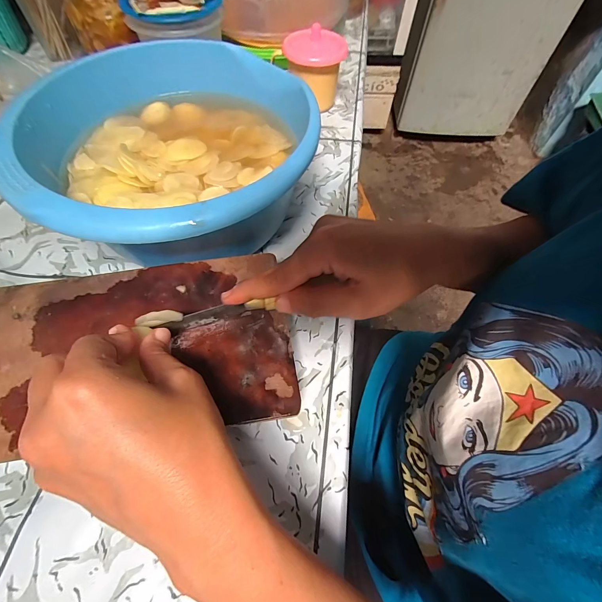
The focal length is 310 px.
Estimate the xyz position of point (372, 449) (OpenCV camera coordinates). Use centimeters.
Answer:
(8.8, 18.8, 38.0)

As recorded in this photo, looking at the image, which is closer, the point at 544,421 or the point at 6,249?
the point at 544,421

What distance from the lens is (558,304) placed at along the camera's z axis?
0.18 meters

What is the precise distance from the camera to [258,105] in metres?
0.33

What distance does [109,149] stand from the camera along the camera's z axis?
11.51 inches

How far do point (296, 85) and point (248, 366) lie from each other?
254 millimetres

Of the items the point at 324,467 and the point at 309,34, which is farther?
the point at 309,34

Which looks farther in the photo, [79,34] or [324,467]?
[79,34]

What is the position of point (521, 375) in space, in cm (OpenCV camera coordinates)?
(13.0, 4.5, 18.6)

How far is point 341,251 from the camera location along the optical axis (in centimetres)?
18.3

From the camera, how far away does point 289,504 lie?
205 millimetres

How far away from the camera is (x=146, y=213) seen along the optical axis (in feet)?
0.64

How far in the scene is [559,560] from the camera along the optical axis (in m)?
0.13

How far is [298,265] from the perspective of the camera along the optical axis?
7.52 inches

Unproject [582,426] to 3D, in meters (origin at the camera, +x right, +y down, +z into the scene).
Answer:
(0.132, 0.060, 0.147)

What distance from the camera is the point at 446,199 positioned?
149.6 centimetres

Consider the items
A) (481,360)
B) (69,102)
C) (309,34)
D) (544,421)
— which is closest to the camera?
(544,421)

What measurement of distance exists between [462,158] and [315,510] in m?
1.93

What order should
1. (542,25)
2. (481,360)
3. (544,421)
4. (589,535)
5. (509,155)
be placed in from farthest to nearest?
(509,155) > (542,25) > (481,360) > (544,421) > (589,535)

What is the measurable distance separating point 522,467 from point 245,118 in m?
0.37

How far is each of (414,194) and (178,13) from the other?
52.69 inches

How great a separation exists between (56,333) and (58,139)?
18.5 cm

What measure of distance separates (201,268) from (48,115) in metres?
0.20
